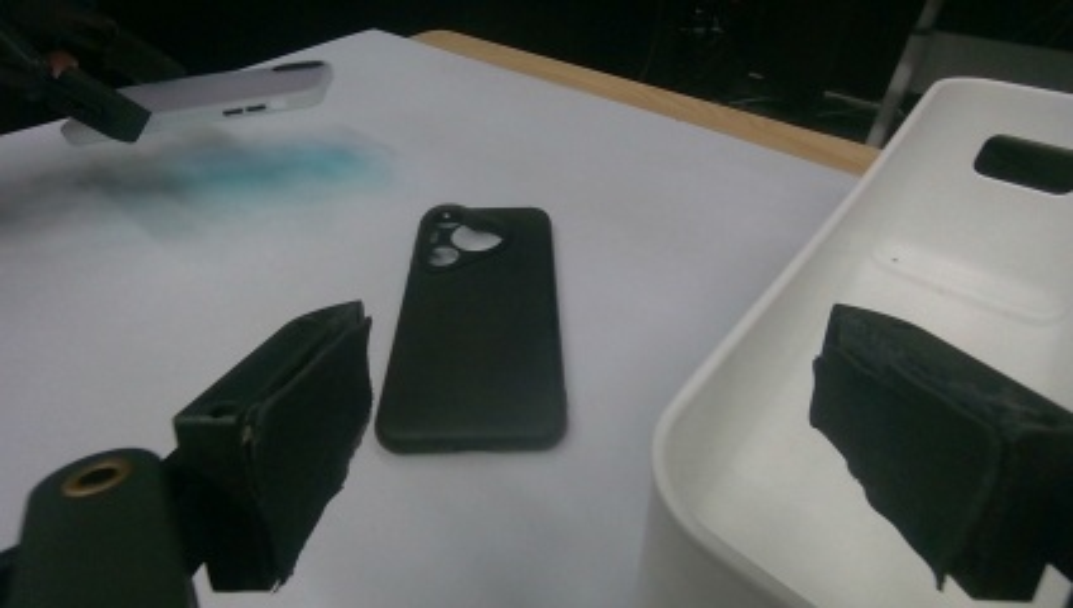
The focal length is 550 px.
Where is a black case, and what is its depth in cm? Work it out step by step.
Pixel: (474, 330)
Edges: (396, 329), (560, 329)
Apparent size = 560 - 396 = 164 px
Real size ≈ 7.7 cm
Distance = focal length · real size / apparent size = 550 · 7.7 / 164 = 25.8 cm
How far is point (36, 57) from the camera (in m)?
0.276
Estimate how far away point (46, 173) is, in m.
0.394
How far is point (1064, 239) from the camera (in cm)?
24.9
